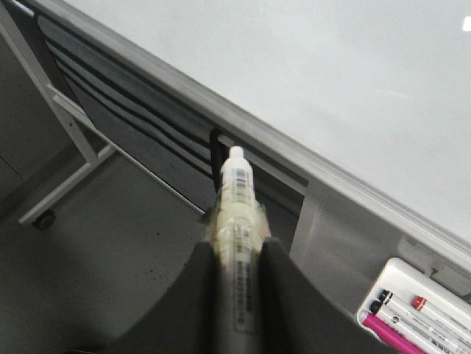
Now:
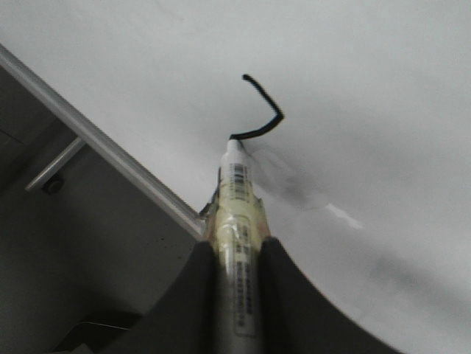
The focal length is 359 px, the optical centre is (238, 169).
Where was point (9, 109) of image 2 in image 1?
[18, 141]
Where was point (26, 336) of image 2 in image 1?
out of view
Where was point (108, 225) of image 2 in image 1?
[97, 258]
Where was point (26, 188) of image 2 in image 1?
[20, 221]
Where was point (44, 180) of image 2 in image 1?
[37, 214]
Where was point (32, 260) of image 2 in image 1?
[16, 294]
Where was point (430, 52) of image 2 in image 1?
out of view
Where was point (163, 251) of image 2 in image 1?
[152, 282]
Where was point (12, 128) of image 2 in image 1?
[15, 161]
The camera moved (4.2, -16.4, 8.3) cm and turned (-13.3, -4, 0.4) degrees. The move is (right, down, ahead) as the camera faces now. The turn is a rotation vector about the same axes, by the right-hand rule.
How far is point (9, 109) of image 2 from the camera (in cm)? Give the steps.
Same point in image 1: (18, 141)
Lens distortion: small
With the camera's turn undone = (18, 141) rotated by (13.3, 4, -0.4) degrees = (42, 58)
Parallax in y = 58 - 109 = -51 px
Pixels from centre = 58 - 169 = -111 px
Depth = (focal length * move down - pixels from centre * move ahead) / parallax = (359 * (-16.4) - (-111) * 8.3) / (-51) = (-5887.6 - (-921.3)) / (-51) = -4966.3 / (-51) = 97.4 cm
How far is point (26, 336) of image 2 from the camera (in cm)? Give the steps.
Same point in image 1: out of view, so can't triangulate
Depth: about 102.2 cm
